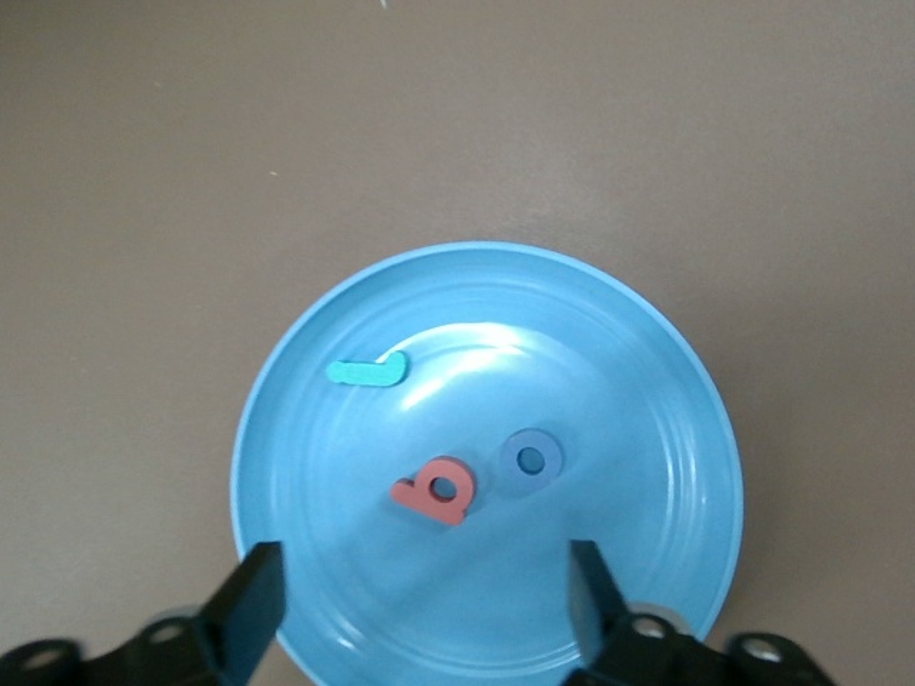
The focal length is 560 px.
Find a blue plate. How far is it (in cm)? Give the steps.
Pixel: (519, 336)
Opposite edges: (235, 464), (738, 464)
Apparent span = 738 − 235 = 503 px
True span ≈ 19.4 cm
Depth = focal length × true span / apparent span = 560 × 19.4 / 503 = 21.6 cm
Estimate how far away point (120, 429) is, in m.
0.25
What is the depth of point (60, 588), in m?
0.26
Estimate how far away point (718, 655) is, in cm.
10.7
